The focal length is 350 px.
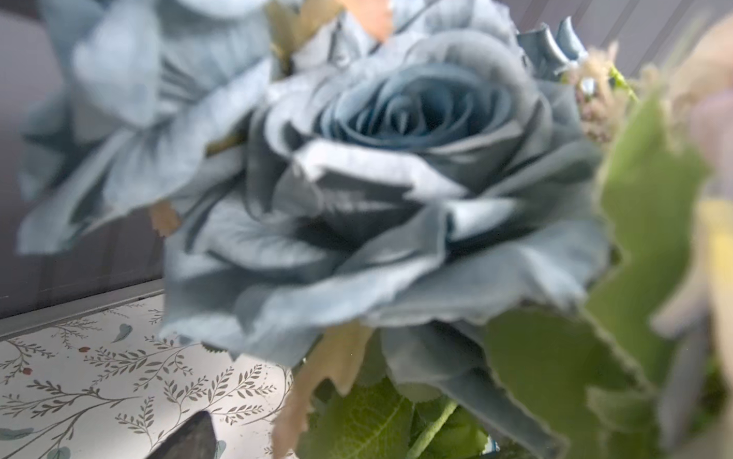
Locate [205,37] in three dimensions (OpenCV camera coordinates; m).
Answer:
(-0.027, -0.030, 0.059)

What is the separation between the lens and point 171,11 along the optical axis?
0.182 feet

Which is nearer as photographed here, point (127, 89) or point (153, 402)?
point (127, 89)

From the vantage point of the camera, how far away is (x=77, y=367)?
0.351 meters

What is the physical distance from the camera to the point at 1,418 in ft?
0.969

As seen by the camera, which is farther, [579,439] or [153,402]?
[153,402]

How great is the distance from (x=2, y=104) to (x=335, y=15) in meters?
0.361

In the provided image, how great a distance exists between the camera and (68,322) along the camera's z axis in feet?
1.269

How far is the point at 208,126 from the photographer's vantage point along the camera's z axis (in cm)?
6.0

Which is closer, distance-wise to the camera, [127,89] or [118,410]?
[127,89]

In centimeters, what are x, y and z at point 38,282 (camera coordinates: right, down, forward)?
(-35.2, 5.3, 38.3)

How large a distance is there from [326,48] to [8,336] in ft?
1.514

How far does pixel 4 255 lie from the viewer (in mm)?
344

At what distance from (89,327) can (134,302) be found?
0.175ft

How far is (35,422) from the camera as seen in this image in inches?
11.93

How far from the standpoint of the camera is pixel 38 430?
299 mm

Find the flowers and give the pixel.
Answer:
[416,160]

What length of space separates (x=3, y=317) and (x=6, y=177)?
15.8 cm
